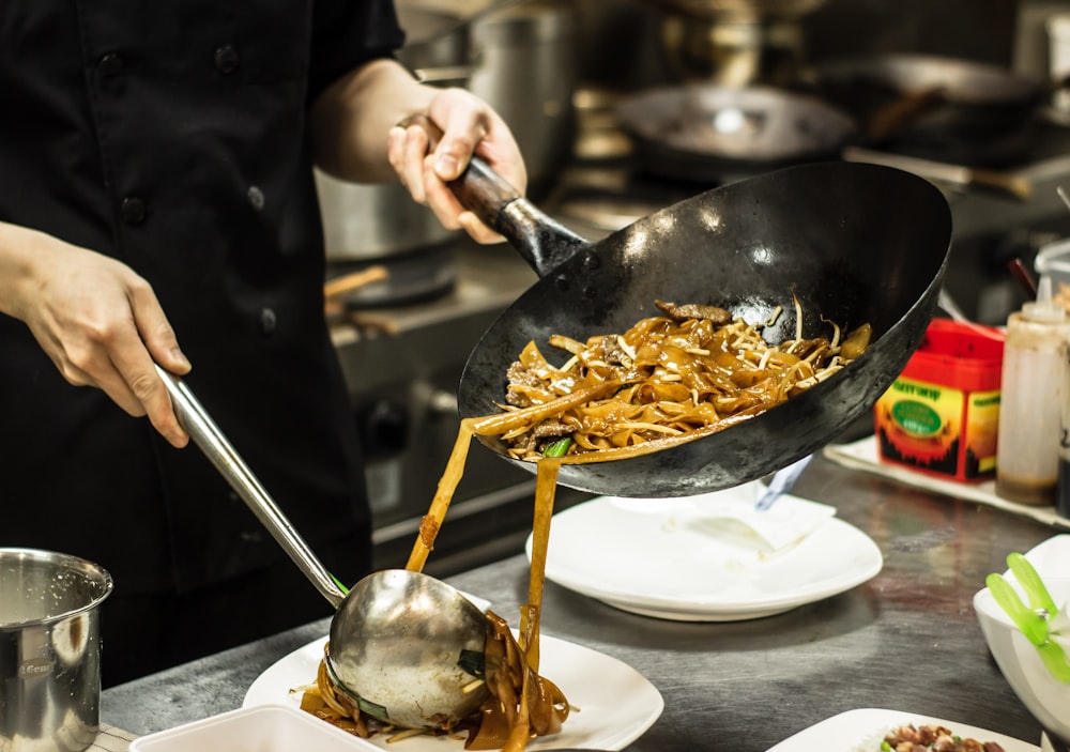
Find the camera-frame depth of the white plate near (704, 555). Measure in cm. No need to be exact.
I'd say 161 cm.
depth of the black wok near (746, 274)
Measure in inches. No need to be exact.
It's roughly 60 in from the lens.
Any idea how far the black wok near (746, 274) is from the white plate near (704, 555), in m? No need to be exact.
Roughly 0.22 m in a straight line.
